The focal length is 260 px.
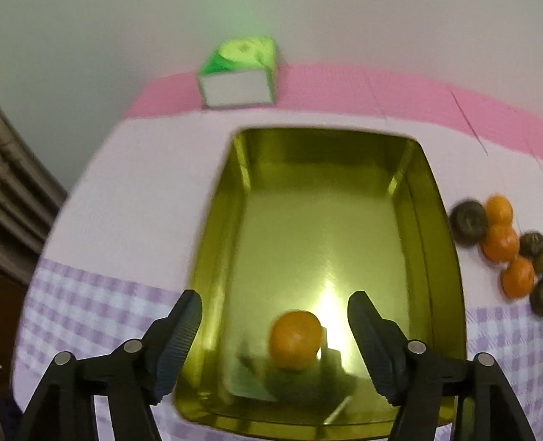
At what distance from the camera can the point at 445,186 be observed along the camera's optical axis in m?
0.232

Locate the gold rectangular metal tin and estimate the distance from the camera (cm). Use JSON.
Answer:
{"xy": [437, 236], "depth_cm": 17.1}

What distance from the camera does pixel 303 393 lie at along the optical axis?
14.8cm

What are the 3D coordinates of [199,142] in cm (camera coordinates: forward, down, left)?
(29.4, -9.5, 8.7)

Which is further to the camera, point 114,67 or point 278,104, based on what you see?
point 114,67

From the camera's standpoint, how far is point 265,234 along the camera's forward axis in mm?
217

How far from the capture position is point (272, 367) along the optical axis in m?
0.160

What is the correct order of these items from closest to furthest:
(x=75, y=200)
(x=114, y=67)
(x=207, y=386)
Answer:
(x=207, y=386)
(x=75, y=200)
(x=114, y=67)

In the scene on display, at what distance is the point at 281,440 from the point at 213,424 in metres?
0.039

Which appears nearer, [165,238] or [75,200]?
[165,238]

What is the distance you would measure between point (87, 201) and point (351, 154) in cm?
31.0

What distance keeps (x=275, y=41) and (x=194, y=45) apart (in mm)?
142

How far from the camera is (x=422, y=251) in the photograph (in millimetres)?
196

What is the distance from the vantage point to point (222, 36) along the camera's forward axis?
35.0cm

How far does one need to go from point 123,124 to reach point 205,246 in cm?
31.1

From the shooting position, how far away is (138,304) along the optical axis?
0.623 ft

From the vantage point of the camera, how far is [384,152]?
0.228 m

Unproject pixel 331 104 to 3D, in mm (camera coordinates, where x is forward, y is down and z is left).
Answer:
(319, -157, -80)
